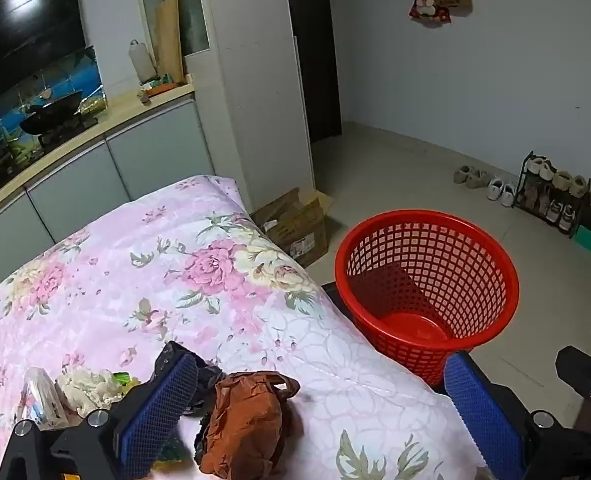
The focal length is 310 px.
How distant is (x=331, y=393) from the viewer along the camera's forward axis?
19.7 cm

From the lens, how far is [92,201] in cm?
98.9

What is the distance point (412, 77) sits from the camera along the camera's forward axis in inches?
68.92

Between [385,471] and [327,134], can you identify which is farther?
[327,134]

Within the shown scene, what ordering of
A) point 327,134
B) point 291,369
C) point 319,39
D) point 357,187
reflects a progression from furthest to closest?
point 327,134
point 319,39
point 357,187
point 291,369

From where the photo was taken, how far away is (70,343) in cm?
27.0

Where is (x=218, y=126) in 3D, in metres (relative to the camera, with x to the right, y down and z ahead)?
(-0.281, -0.416, 1.056)

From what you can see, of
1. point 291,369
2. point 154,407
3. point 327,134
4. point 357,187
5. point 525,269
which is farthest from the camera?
point 327,134

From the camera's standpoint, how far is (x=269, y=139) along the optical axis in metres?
1.097

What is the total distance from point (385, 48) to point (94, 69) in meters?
1.772

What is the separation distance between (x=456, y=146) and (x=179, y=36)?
1727mm

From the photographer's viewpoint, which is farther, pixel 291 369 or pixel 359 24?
pixel 359 24

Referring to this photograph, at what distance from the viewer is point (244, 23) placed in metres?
0.817

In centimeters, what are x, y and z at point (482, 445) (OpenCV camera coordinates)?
(5.5, 6.0, 6.4)

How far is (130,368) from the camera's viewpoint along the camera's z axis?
0.784 ft

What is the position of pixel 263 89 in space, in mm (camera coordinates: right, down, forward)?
(-118, -526, 984)

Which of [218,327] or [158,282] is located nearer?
[218,327]

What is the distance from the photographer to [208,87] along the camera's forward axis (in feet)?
3.175

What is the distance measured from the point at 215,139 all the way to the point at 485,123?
1533mm

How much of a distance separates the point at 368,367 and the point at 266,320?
95 millimetres

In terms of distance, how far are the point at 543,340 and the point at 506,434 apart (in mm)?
1147

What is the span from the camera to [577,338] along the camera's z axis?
75.3cm

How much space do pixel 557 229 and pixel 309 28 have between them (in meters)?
2.036
